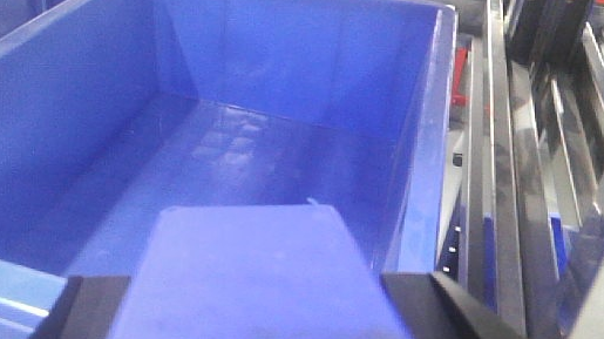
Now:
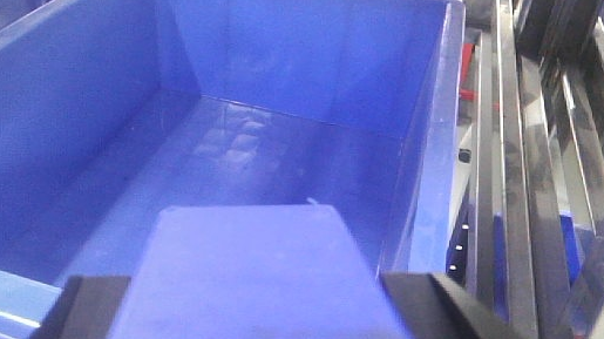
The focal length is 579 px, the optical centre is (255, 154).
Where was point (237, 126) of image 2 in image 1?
[234, 129]
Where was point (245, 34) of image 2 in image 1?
[242, 40]
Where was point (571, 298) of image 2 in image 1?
[557, 293]
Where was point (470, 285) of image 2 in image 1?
[462, 283]
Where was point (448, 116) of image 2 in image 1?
[438, 118]
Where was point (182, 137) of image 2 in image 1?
[180, 140]
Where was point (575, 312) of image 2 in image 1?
[560, 307]
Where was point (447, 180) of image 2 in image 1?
[437, 179]
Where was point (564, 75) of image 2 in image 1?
[554, 80]
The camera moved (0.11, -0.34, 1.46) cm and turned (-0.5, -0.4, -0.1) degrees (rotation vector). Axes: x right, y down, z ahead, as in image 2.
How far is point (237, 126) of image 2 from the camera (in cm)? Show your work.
Same point in image 1: (234, 129)
Lens distortion: small
Corrected for the turn = (234, 129) rotated by (0.5, 0.4, 0.1) degrees = (238, 124)
Disparity in y = 124 − 126 = -2 px, too small to triangulate
Depth ≈ 66.6 cm
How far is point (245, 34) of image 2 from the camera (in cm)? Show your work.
Same point in image 1: (242, 40)
Lens distortion: small
Corrected for the turn = (242, 40) rotated by (0.5, 0.4, 0.1) degrees = (246, 35)
Disparity in x = 246 − 245 = 1 px, too small to triangulate
Depth ≈ 65.0 cm
